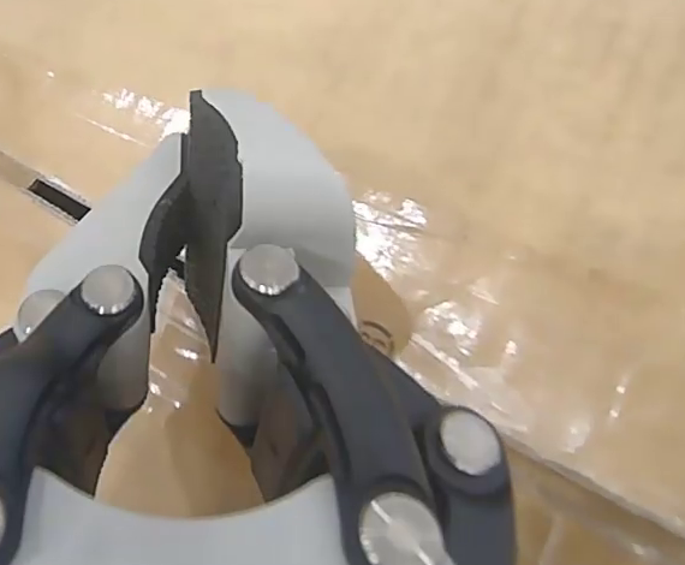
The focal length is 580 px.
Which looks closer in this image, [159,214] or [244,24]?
[159,214]

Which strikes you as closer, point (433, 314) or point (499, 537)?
point (499, 537)

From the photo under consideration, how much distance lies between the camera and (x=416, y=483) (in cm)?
7.2

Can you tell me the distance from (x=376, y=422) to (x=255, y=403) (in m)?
0.03

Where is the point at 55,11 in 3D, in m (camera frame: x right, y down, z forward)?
(-0.090, -0.084, 0.157)

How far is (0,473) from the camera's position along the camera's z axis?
0.202ft

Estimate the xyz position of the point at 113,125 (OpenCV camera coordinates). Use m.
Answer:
(-0.062, -0.040, 0.145)

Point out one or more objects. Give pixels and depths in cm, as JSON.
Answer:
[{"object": "brown cardboard box", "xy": [589, 106], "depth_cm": 12.5}]

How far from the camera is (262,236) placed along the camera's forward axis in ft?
0.31

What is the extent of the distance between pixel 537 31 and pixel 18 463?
0.13 metres

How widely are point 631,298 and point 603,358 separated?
12 mm

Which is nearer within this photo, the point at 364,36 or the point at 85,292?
the point at 85,292

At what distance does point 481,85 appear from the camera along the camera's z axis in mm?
130

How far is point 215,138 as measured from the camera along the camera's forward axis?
0.10 meters

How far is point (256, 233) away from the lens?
0.312 ft

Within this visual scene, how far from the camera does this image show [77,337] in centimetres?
7.7

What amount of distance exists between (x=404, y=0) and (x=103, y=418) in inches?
4.51

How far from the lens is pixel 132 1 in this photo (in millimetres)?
153
